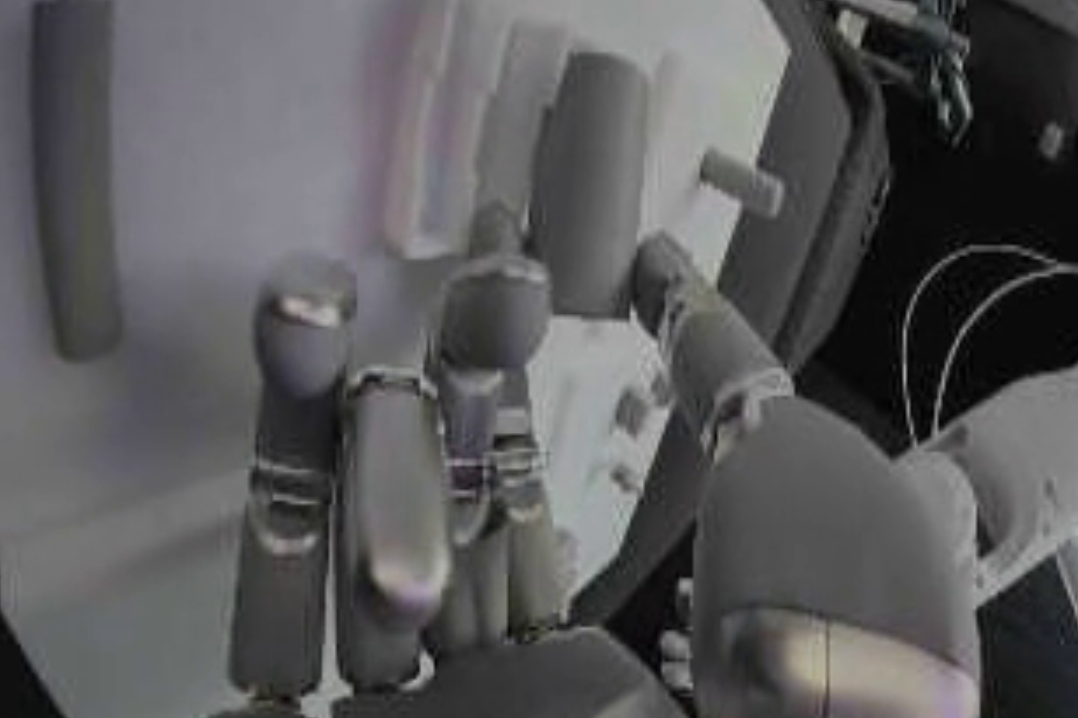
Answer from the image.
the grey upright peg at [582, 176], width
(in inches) Probably around 1.2 in.
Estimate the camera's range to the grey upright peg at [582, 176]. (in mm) 124 mm, roughly.
